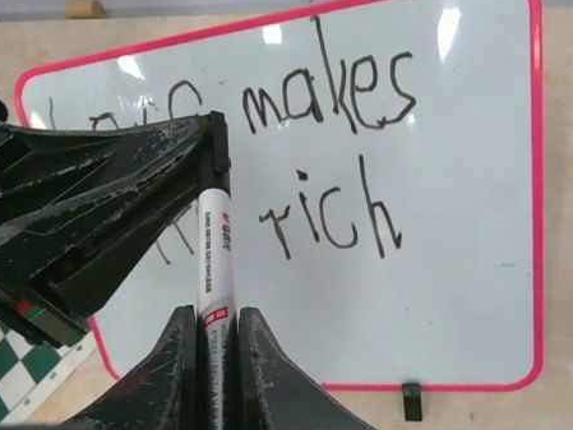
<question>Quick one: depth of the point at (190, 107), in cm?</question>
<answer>Approx. 37.2 centimeters</answer>
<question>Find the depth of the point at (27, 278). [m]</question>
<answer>Approx. 0.175 meters</answer>
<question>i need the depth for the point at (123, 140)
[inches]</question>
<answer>Approx. 7.6 inches</answer>
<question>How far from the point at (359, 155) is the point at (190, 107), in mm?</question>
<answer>Approx. 116 millimeters</answer>
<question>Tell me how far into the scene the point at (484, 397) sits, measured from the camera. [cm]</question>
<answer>Approx. 42.4 centimeters</answer>
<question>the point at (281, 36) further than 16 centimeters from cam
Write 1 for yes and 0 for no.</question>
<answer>1</answer>
